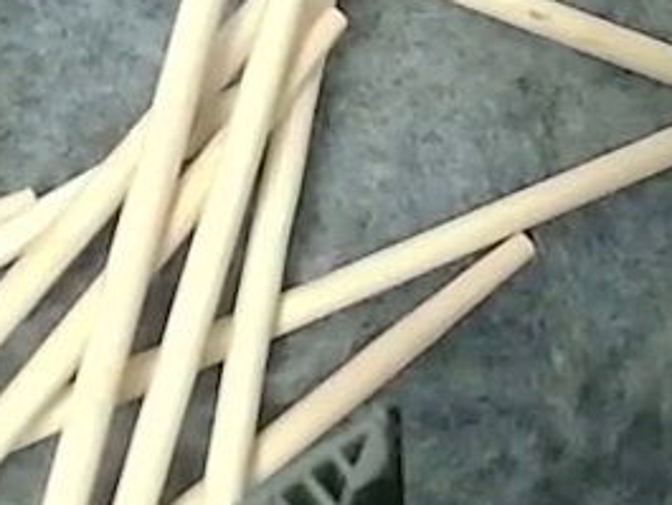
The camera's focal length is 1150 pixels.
pixel <135, 354> z distance from camera = 15 centimetres
estimated depth of pixel <79, 298> = 14 centimetres
real distance pixel <526, 493> to pixel <247, 255> = 5 centimetres
pixel <561, 447> distance from viewpoint = 14 centimetres
pixel <247, 255> z-depth = 14 centimetres
straight-line distance pixel <561, 447> to pixel <79, 298> = 6 centimetres
